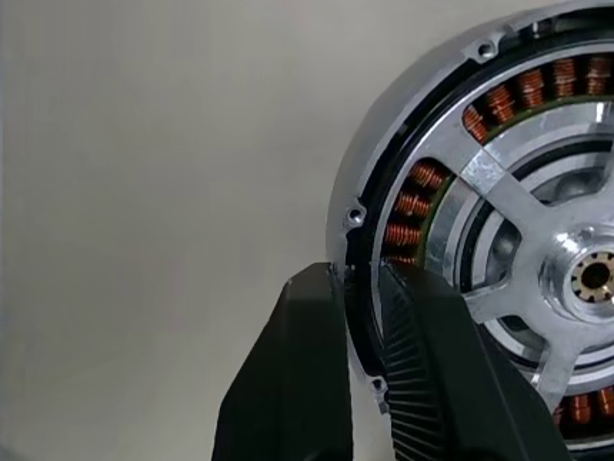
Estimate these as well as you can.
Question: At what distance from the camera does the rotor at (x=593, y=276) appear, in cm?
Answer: 10.1

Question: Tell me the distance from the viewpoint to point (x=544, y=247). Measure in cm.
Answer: 9.9

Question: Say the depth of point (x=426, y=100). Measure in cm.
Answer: 10.6

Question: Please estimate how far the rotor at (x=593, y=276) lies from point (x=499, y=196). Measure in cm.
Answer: 2.3

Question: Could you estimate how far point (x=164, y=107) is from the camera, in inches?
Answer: 5.1

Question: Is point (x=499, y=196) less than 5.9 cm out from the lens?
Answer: No

